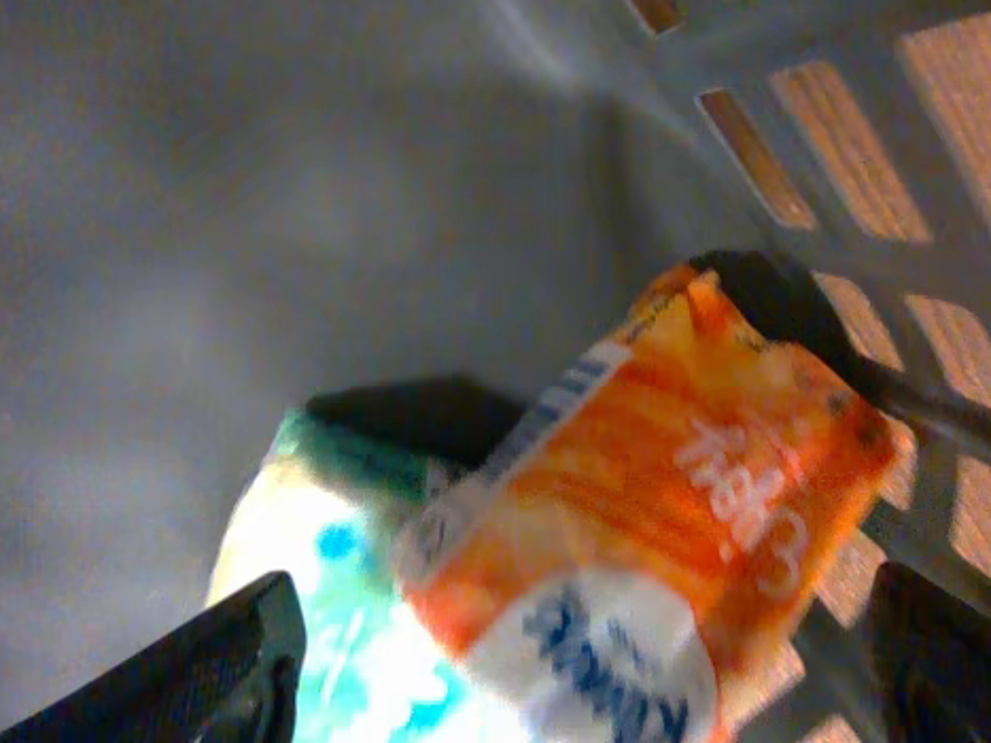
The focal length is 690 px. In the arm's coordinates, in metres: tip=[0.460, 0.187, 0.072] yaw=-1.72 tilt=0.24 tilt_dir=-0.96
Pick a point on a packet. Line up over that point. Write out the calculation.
Packet: pixel (340, 487)
Spot straight below the gripper: (542, 449)
Gap right in the image ≈ -0.039 m
Gap up in the image ≈ -0.001 m
Image right, in the arm's axes = (cos(yaw), sin(yaw)) = (cos(-1.72), sin(-1.72)) = (-0.149, -0.989)
Image up, in the arm's axes = (-sin(yaw), cos(yaw)) = (0.989, -0.149)
Move = gap right × image right + gap up × image up = -0.039 × (-0.149, -0.989) + (-0.001) × (0.989, -0.149) = (0.005, 0.039) m
Goal = tip + move = (0.460, 0.187) + (0.005, 0.039) = (0.465, 0.226) m
Distance to move = √(0.005² + 0.039²) = 0.039 m
Lined up before moving (within 0.02 m)? 0.039 ≥ 0.02, so no
